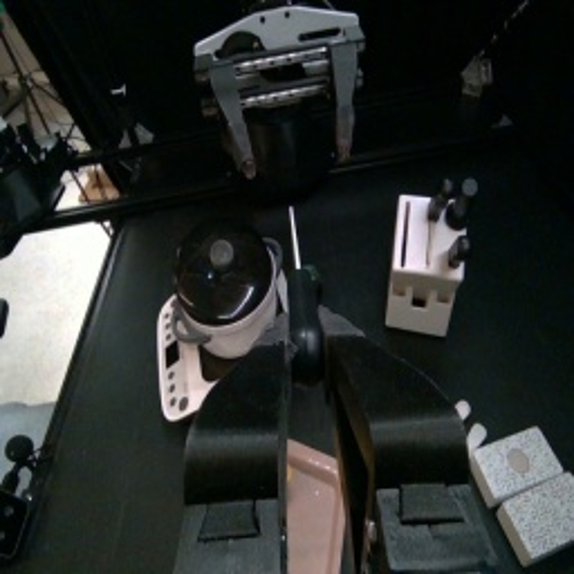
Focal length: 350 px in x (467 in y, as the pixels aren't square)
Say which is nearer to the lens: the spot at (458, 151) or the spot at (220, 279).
The spot at (220, 279)
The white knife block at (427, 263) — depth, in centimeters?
37.0 cm
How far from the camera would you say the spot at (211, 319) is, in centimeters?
38.4 cm
